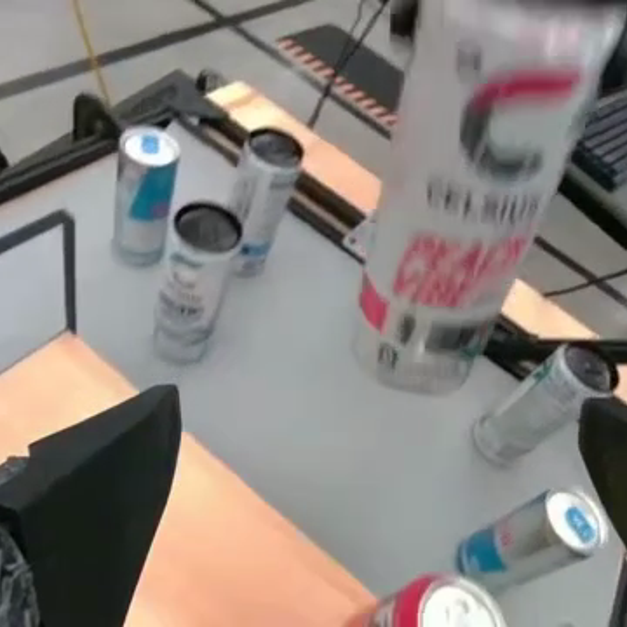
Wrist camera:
- Suppose the frame were flipped horizontally; would the blue can seen at (551, 533) then be leftward of the red can seen at (443, 600)? Answer in JSON.
- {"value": "yes"}
- Which border of the image, right or left, is nearer to the red can seen at (443, 600)? Answer in JSON.
- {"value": "right"}
- Turn the image upside down: which of the silver-grey can seen at (269, 171) or the red can seen at (443, 600) would now appear lower? Answer in JSON.
- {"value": "the silver-grey can"}
- From this camera angle, which side of the silver-grey can seen at (269, 171) should you avoid searching to find the blue can seen at (551, 533): right or left? Answer in JSON.
- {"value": "left"}
- Assuming identical actual sizes, which would cover fewer pixels: the silver-grey can seen at (269, 171) or the red can seen at (443, 600)? Answer in JSON.
- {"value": "the silver-grey can"}
- If a fog effect that thickens with distance were added to this image, which of the red can seen at (443, 600) or the silver-grey can seen at (269, 171) would stay more clearly visible? Answer in JSON.
- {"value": "the red can"}
